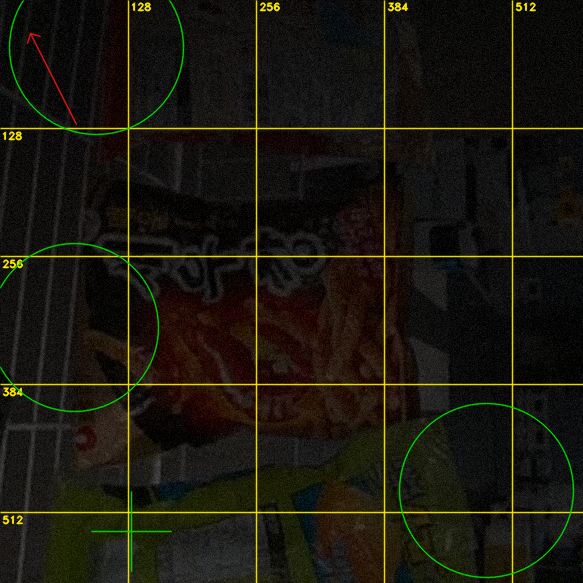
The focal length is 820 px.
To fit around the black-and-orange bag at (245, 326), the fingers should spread one hundred thirty-two millimetres.
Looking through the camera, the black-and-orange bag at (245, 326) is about four hundred fifty-four millimetres away.
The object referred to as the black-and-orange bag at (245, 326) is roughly one hundred eighty-nine millimetres long.
